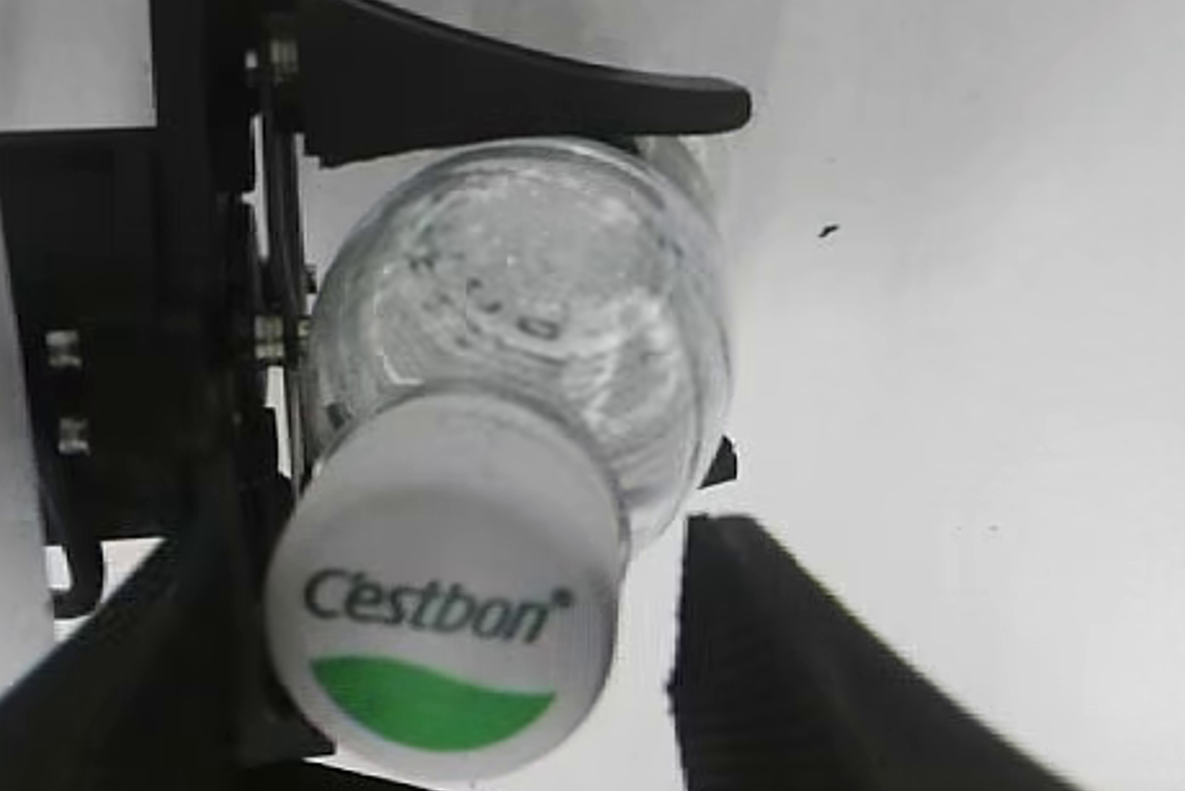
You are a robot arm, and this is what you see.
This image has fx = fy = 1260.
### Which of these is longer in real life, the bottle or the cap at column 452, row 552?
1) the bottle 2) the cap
1

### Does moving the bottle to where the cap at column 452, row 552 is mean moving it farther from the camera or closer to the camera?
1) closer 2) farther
1

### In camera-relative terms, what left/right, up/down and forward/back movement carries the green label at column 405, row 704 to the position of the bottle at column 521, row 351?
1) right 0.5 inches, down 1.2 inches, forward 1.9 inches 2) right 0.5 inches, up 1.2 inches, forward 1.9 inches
2

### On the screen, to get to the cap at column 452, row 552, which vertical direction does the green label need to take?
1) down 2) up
2

